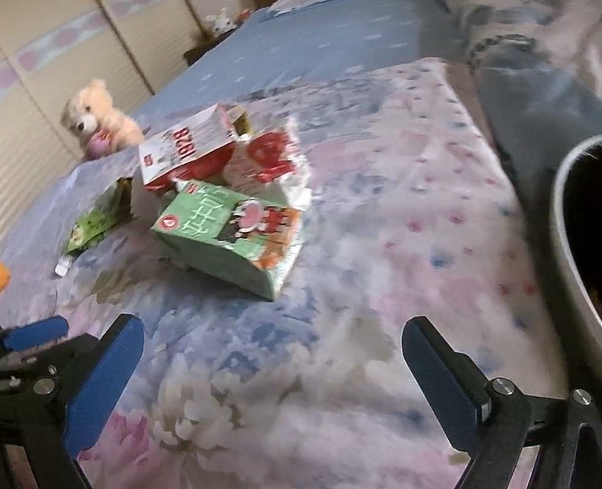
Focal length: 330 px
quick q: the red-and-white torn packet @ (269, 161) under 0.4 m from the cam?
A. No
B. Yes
B
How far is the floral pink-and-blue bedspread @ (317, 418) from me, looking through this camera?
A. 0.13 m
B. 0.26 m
A
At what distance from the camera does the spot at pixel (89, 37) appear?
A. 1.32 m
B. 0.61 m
A
